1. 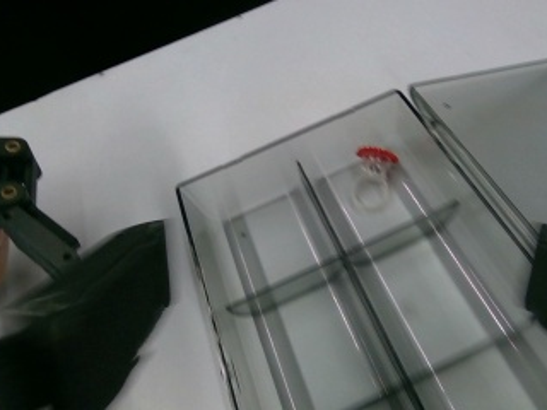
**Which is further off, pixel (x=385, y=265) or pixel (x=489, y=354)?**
Pixel (x=385, y=265) is more distant.

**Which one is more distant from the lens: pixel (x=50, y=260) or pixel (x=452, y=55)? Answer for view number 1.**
Pixel (x=452, y=55) lies farther out.

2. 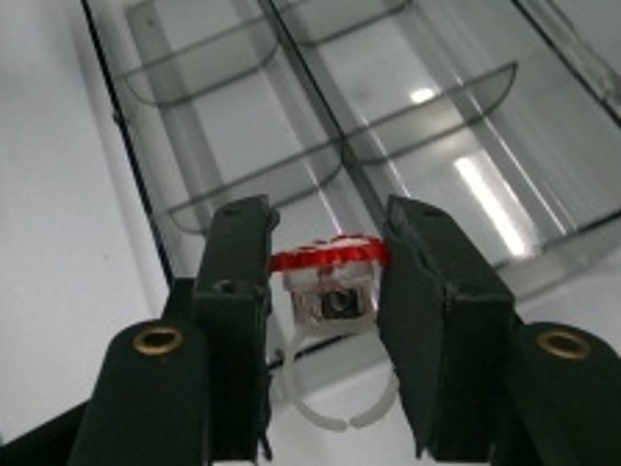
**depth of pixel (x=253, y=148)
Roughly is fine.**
Its depth is about 22 cm.

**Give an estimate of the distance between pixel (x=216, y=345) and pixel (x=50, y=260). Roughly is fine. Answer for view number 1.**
That's roughly 9 cm.

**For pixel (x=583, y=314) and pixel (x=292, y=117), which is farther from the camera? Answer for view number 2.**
Pixel (x=292, y=117).

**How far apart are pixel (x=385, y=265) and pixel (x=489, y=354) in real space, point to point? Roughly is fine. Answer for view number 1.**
My estimate is 6 cm.

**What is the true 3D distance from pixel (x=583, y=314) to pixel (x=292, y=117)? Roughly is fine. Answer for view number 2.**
Around 11 cm.

